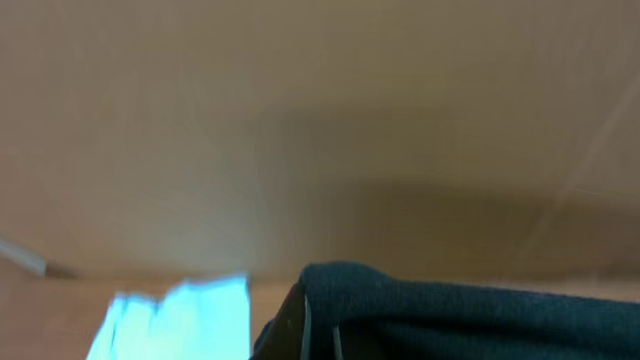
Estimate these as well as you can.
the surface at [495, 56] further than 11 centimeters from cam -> Yes
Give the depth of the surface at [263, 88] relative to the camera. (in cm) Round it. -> About 27 centimeters
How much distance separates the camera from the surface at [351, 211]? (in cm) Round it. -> About 39 centimeters
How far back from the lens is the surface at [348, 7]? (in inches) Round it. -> About 8 inches
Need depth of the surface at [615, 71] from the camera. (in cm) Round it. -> About 24 centimeters
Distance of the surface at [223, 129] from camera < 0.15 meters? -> No
